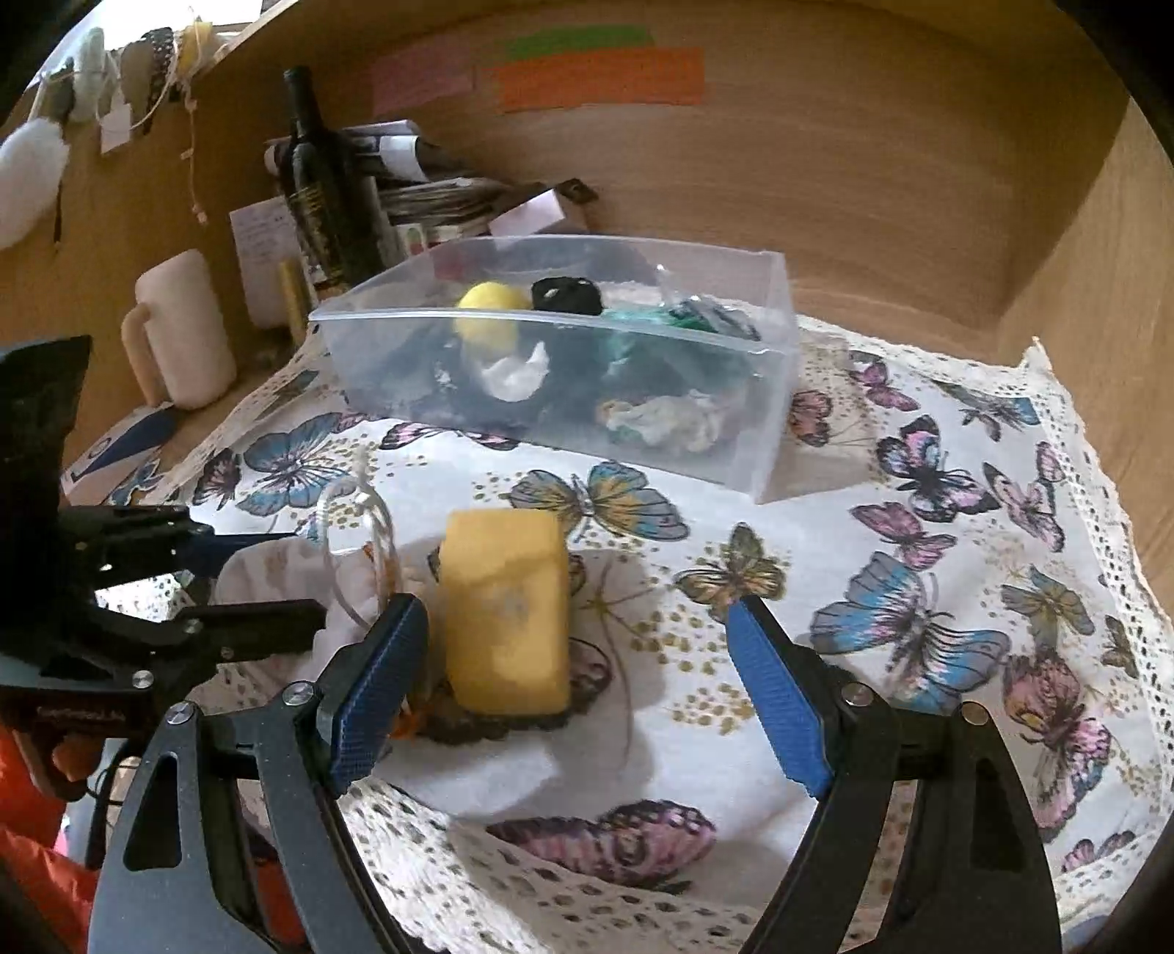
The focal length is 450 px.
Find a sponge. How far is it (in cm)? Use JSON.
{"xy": [506, 616], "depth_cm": 11.8}
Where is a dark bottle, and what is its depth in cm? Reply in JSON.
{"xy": [319, 183], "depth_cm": 27.0}
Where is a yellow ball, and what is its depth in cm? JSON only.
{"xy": [487, 328], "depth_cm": 18.8}
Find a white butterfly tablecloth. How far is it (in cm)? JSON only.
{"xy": [917, 587], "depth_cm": 13.7}
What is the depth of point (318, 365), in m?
0.32
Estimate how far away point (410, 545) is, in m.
0.18
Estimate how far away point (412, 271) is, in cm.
28.9
